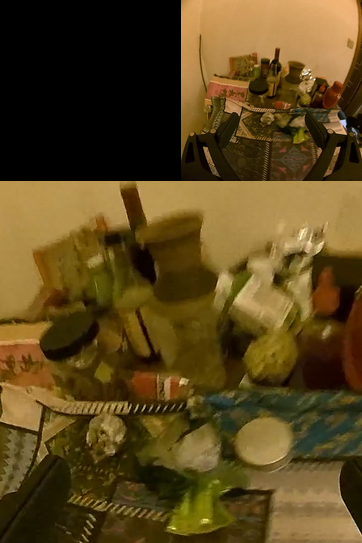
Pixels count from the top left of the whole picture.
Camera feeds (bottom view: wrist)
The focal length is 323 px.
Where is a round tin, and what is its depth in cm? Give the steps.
Location: (263, 443)
Edge pixels: (234, 440), (292, 446)
Span in pixels = √((292 - 234)² + (446 - 440)²) = 58 px
True span ≈ 7.0 cm
Depth = focal length · true span / span in pixels = 323 · 7.0 / 58 = 39.0 cm
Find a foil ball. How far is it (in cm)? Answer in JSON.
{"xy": [108, 435], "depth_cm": 40.0}
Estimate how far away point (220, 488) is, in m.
0.344
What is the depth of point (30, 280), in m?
0.755
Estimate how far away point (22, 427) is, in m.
0.456
